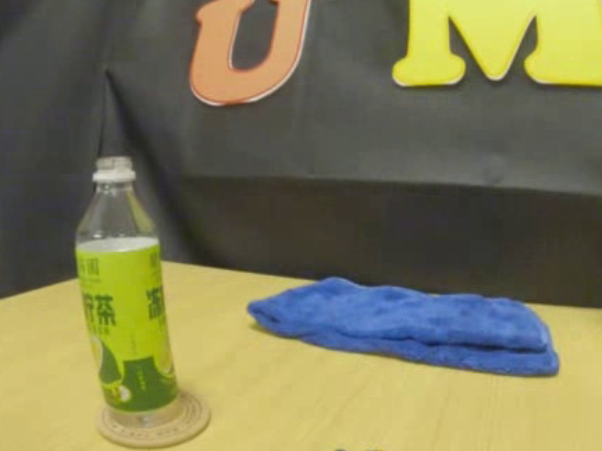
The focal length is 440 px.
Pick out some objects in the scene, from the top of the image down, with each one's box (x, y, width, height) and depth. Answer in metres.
green tea bottle: [75, 157, 132, 288]; 0.250 m
blue towel: [249, 278, 310, 98]; 0.445 m
round wooden coaster: [97, 390, 113, 58]; 0.302 m

